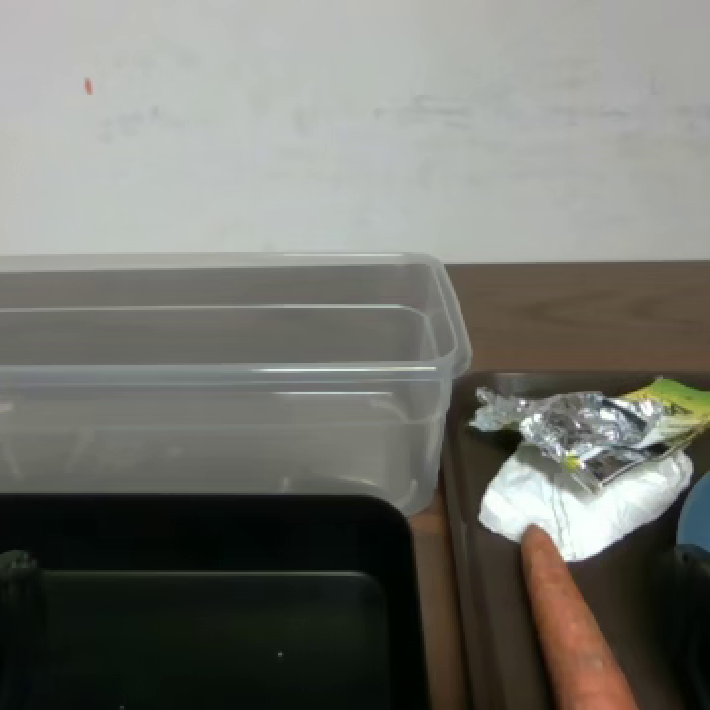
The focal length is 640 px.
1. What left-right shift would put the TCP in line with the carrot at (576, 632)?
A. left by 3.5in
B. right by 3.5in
B
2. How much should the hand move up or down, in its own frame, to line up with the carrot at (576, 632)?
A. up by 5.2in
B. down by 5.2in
B
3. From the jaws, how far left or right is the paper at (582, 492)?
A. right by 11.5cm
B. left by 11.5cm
A
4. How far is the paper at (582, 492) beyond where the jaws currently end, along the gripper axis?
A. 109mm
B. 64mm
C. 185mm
C
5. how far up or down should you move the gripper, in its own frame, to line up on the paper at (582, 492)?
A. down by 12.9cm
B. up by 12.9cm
A
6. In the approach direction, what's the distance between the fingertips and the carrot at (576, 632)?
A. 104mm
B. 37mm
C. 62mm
A
